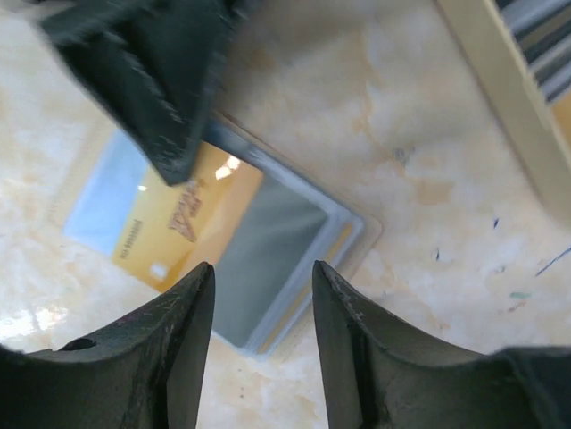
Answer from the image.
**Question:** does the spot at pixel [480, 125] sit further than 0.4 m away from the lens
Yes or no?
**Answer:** no

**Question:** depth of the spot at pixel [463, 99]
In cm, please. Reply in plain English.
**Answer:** The camera sees the spot at pixel [463, 99] at a depth of 20 cm.

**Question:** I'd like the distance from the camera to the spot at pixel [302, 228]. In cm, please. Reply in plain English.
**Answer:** The spot at pixel [302, 228] is at a depth of 19 cm.

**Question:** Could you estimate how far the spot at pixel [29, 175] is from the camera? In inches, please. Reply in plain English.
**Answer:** The spot at pixel [29, 175] is at a depth of 8 in.

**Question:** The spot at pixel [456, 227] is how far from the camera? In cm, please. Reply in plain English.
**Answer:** The spot at pixel [456, 227] has a depth from the camera of 21 cm.

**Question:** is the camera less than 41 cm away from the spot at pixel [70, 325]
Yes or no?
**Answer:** yes

